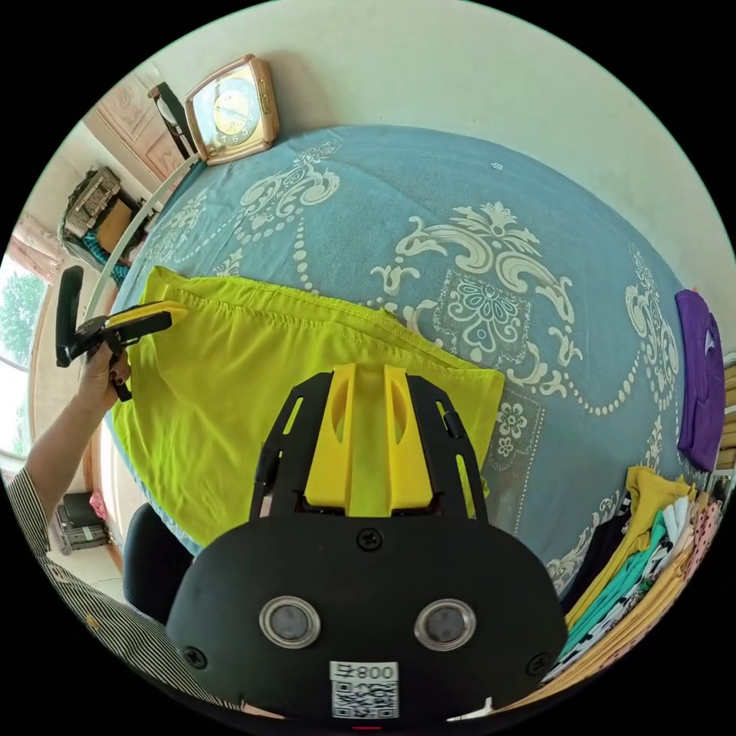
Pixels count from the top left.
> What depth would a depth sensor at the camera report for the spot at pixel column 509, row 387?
6.9 inches
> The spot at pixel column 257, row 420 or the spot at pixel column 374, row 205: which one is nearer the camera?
the spot at pixel column 257, row 420
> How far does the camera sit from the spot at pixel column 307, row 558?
1.5 inches
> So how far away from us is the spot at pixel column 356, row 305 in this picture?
8.1 inches
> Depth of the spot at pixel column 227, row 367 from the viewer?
8.4 inches
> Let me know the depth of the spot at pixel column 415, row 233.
8.6 inches
